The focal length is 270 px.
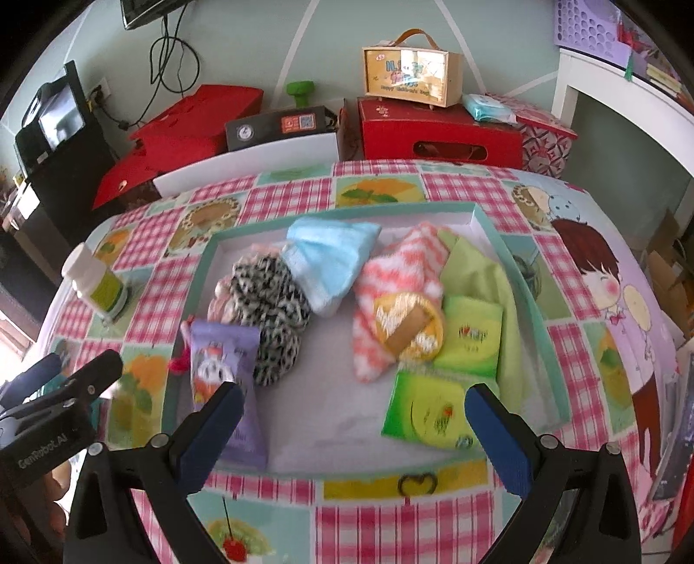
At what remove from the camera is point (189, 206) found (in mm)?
356

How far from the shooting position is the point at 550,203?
11.50 inches

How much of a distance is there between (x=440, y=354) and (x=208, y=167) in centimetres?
50.5

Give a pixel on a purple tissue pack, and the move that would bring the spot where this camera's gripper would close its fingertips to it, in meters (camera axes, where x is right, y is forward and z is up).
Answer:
[225,360], offset (-0.082, 0.026, 0.002)

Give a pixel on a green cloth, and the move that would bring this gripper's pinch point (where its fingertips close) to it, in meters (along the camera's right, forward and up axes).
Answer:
(477,268), offset (0.096, 0.061, 0.066)

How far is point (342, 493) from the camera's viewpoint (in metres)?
0.15

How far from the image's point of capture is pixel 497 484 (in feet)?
0.44

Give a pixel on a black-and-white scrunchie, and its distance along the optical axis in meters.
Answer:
(269, 303), 0.193 meters

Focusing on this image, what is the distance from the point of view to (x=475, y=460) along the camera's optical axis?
0.484 ft

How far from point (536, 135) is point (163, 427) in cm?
77.8

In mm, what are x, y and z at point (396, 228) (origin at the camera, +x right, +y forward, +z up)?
(47, 271, 82)

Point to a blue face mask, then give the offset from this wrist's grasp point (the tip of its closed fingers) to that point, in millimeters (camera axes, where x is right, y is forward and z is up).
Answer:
[329,261], offset (-18, 70, 70)

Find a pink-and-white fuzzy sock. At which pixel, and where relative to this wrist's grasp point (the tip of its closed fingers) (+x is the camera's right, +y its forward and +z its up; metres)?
(394, 282), offset (0.028, 0.049, 0.052)

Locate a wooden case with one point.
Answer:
[412, 74]

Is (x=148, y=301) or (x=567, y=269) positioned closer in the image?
(x=567, y=269)

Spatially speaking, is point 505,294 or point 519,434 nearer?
point 519,434

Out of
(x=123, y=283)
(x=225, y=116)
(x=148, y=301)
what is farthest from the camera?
(x=225, y=116)

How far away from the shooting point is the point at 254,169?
1.368 ft

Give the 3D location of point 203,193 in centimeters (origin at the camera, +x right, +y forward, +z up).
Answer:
(-25.0, 37.1, 19.0)

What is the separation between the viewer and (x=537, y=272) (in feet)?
0.76

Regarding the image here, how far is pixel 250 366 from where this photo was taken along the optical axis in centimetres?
15.8

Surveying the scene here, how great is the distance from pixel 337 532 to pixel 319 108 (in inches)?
21.31

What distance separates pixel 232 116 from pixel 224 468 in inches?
22.76
